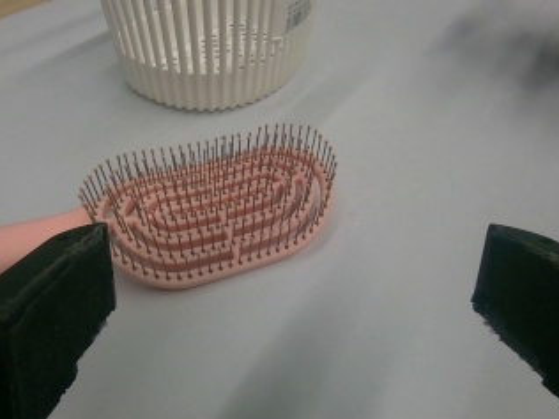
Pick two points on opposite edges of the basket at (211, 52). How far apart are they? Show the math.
Actual span ~ 12.4 cm
Edge pixels: (119, 55), (303, 55)
Apparent span = 303 - 119 = 184 px
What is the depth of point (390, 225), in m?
0.21
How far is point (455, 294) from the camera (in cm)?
18.9
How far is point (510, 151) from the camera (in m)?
0.26
